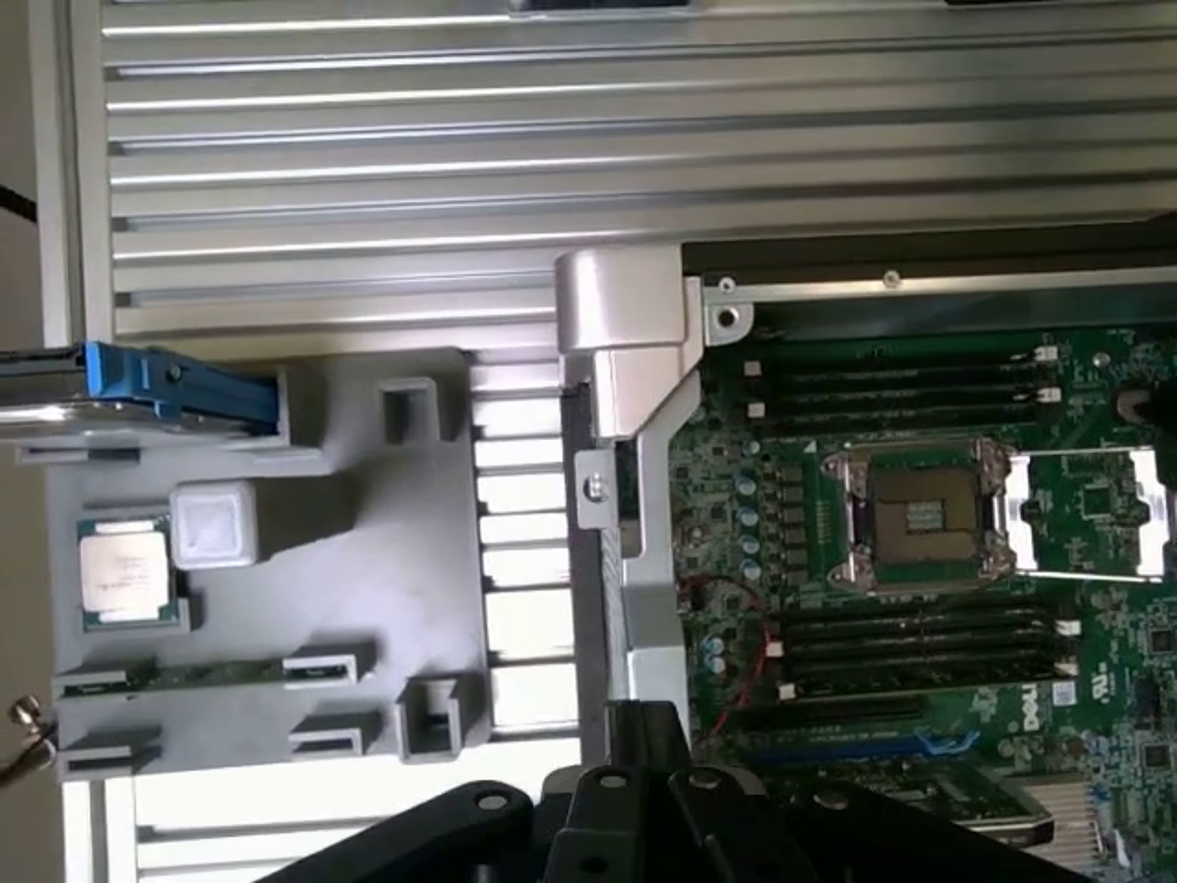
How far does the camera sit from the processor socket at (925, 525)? about 368mm
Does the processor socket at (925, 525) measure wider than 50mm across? yep
